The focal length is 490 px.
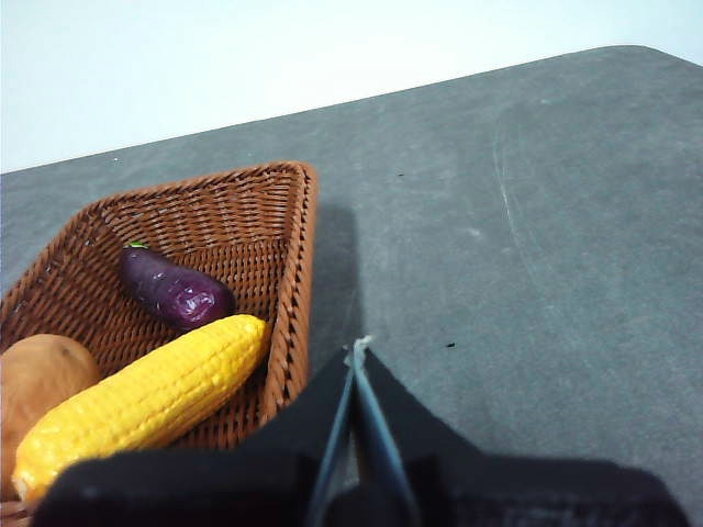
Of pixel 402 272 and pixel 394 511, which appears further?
pixel 402 272

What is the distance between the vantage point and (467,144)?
51.8 centimetres

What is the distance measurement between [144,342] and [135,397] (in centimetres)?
11.7

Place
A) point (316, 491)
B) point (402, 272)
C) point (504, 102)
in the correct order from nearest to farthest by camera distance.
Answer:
point (316, 491)
point (402, 272)
point (504, 102)

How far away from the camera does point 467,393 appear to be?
0.857 feet

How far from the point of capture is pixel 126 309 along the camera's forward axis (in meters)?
0.36

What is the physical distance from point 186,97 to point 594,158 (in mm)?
539

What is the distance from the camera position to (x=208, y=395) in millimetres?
239

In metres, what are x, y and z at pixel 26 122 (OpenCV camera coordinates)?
(-0.471, -0.197, 0.701)

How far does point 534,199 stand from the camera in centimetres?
40.5

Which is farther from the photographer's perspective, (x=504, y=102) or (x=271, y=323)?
(x=504, y=102)

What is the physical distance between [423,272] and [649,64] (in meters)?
0.48

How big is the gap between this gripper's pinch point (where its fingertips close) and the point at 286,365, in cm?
8.5

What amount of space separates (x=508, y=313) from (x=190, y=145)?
1.746 feet

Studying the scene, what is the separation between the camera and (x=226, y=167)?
587 mm

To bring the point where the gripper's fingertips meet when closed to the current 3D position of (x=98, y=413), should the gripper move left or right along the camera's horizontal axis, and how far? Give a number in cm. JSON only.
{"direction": "left", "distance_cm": 10.7}

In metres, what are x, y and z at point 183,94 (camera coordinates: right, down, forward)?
(-0.247, -0.235, 0.698)

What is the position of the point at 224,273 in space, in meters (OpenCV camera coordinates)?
(-0.103, 0.009, 0.375)

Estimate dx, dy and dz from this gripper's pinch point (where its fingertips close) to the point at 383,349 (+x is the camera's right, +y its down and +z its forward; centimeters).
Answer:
(1.4, 2.7, 16.4)

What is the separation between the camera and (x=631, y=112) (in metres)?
0.51

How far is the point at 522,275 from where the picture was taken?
1.086 ft

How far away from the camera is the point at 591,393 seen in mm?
248

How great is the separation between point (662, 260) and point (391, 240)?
0.608ft

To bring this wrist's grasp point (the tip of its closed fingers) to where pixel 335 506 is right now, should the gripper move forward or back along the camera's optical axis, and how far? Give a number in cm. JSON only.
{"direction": "back", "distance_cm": 5.1}

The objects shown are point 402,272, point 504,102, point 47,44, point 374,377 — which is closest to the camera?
point 374,377

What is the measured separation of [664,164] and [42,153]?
78.7cm
